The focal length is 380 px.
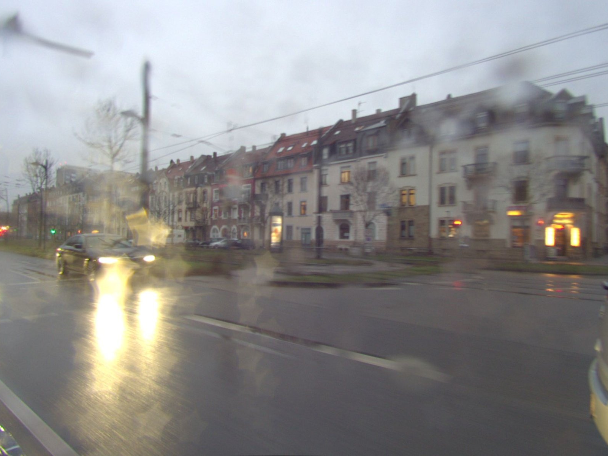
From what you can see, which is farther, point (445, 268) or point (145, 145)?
point (445, 268)

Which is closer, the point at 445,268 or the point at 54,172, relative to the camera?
the point at 445,268

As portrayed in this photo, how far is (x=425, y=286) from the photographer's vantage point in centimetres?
1013

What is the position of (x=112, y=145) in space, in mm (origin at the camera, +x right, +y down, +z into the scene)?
(-9893, -4153, 19035)

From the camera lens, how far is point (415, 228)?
137ft

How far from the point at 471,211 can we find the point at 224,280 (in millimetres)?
31714

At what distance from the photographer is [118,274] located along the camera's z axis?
1128 centimetres

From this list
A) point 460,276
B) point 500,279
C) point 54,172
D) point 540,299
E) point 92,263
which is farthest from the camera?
point 54,172

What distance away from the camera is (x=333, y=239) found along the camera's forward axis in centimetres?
4909

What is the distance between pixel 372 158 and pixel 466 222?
1296cm

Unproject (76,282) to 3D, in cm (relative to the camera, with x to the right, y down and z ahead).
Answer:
(-658, 153, 1061)

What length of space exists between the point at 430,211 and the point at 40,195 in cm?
3586

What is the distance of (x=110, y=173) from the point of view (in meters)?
18.7

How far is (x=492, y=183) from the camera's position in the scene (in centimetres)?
3677

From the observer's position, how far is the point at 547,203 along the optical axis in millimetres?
34175

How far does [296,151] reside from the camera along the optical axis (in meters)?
56.8

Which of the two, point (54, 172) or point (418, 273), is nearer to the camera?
point (418, 273)

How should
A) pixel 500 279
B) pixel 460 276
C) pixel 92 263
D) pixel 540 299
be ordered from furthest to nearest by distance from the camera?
pixel 460 276 > pixel 500 279 > pixel 92 263 > pixel 540 299

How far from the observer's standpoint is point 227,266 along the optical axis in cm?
1483

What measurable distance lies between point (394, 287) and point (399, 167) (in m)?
35.2

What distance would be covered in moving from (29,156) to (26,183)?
2.50 m

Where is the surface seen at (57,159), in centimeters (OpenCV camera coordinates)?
(-1894, -511, 2808)

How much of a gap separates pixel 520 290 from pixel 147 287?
34.1 ft
